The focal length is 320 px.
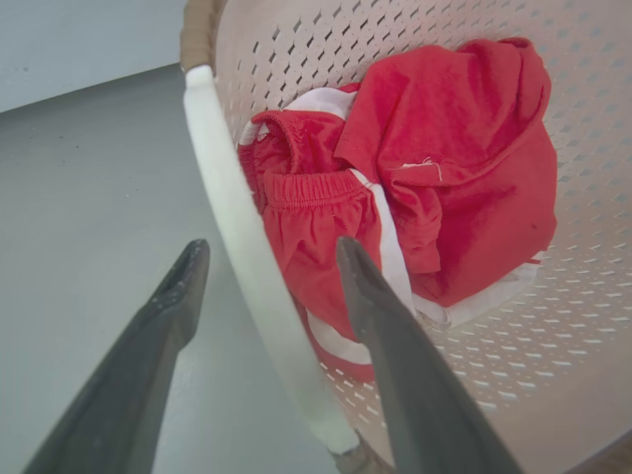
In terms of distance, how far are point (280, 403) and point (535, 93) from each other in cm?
30.5

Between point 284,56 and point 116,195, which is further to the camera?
point 116,195

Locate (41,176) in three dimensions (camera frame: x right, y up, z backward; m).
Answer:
(-0.209, 0.046, -0.222)

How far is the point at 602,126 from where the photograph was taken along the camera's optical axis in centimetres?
26.3

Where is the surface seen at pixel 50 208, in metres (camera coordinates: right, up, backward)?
(-0.200, 0.021, -0.223)

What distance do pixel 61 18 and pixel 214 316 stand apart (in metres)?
0.211

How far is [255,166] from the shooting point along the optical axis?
0.696 ft

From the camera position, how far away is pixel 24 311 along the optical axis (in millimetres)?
213

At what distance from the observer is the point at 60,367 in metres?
0.217

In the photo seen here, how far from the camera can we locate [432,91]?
0.247 meters

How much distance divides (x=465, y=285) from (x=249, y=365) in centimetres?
17.3

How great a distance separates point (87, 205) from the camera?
9.03 inches

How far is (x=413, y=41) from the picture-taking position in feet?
0.794

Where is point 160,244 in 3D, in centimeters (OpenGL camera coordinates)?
(-12.0, -0.6, -24.0)

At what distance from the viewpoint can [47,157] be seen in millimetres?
224

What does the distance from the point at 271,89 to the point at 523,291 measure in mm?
245

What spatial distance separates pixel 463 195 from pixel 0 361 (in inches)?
14.13

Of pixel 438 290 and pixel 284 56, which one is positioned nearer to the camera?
pixel 284 56

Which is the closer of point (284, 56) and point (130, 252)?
point (284, 56)

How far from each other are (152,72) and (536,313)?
0.345 meters

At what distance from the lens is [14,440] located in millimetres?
205
